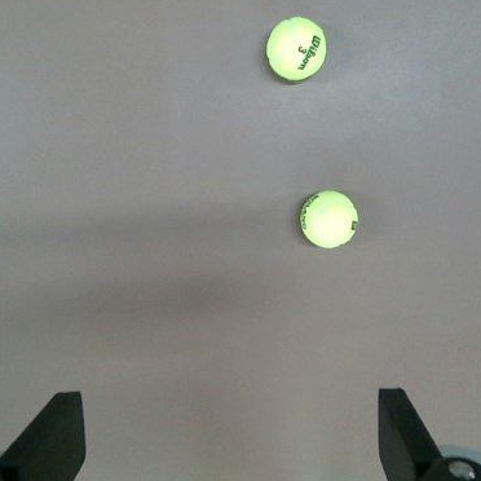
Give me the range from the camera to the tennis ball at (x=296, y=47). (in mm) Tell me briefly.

About 544 millimeters from the camera.

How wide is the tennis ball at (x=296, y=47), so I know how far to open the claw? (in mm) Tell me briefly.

Maybe 65 millimeters.

